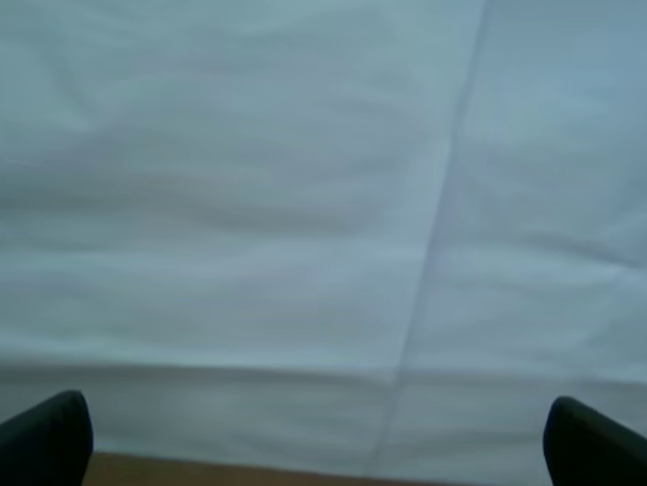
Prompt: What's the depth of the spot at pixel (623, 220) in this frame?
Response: ~46.9 centimeters

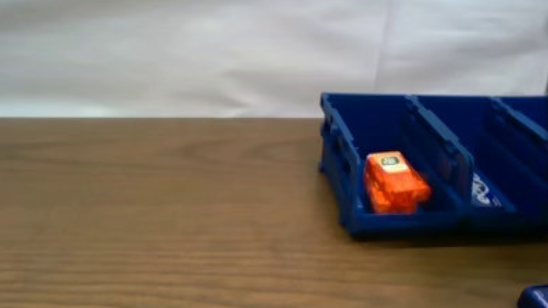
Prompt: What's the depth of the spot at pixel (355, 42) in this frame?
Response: ~58.4 centimeters

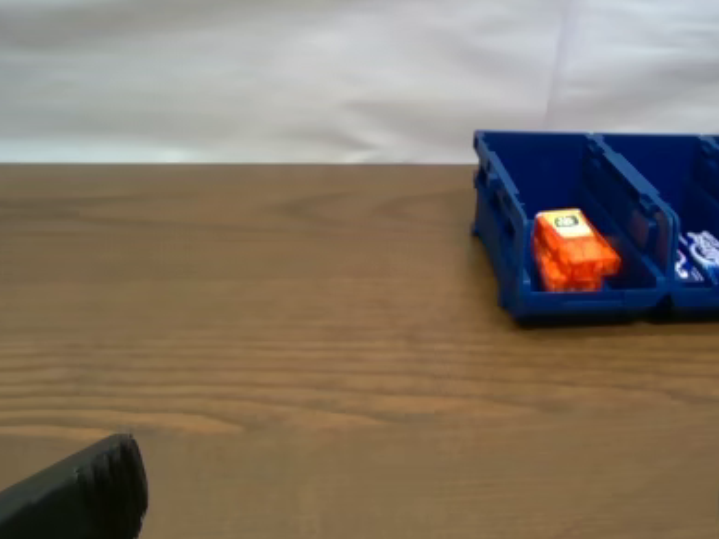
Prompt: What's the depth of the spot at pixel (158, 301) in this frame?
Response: ~42.2 centimeters

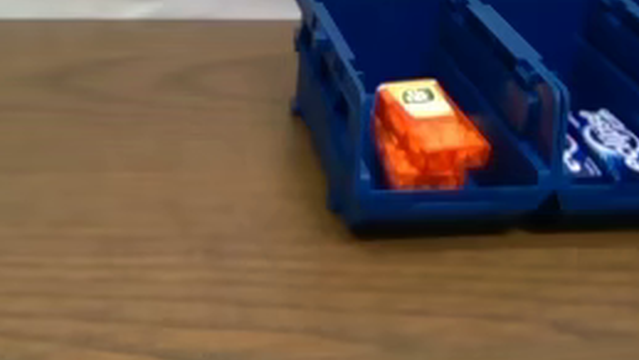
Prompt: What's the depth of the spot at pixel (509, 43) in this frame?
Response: ~42.3 centimeters

